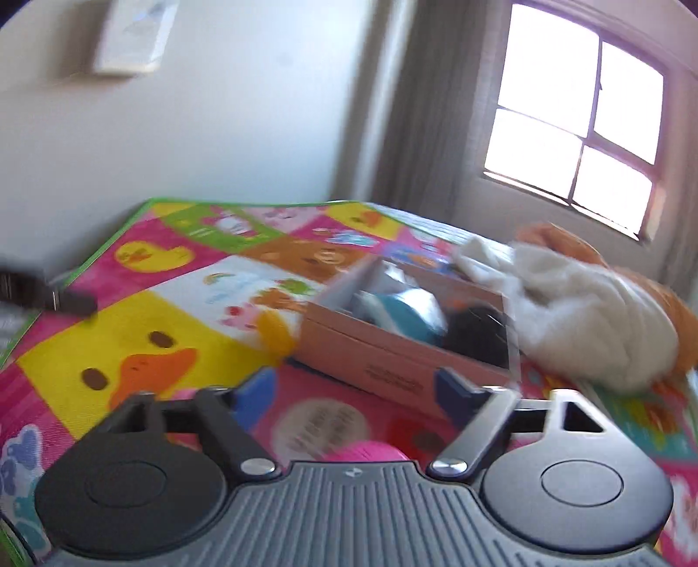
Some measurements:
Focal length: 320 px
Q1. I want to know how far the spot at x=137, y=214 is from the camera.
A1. about 49.3cm

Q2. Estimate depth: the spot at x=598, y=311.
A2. about 36.1cm

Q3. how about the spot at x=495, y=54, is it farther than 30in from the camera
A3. yes

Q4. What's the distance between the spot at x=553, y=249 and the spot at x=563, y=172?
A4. about 172.4cm

